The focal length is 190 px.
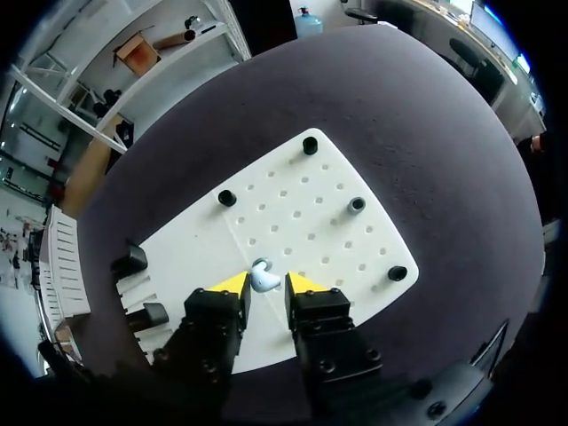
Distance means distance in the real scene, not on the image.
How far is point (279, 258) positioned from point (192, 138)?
168 mm

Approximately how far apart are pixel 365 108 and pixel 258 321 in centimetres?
22.2

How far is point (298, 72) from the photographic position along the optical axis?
192 millimetres

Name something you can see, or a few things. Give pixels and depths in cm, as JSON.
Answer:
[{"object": "pale blue earbud", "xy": [264, 280], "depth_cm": 10.1}, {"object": "board", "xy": [337, 223], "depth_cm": 13.2}]

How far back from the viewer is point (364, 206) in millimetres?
121

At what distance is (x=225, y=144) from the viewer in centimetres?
18.2

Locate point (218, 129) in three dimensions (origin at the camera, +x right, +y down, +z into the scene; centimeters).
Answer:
(-6.0, -8.7, 19.0)

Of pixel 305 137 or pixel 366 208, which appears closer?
pixel 366 208

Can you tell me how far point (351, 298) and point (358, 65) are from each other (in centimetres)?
27.1

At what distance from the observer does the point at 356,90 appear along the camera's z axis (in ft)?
0.55

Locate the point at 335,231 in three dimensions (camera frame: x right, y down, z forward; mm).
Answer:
(46, 18, 131)

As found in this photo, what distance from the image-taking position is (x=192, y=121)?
20.6 centimetres

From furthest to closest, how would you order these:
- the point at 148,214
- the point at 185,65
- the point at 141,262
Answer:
1. the point at 185,65
2. the point at 148,214
3. the point at 141,262

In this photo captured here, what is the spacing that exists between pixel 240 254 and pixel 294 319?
77mm

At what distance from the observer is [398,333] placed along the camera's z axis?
0.10 meters

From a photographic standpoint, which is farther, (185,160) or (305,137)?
(185,160)

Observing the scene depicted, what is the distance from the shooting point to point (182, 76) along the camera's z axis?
1.22 metres

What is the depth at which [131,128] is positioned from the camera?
1.25 meters
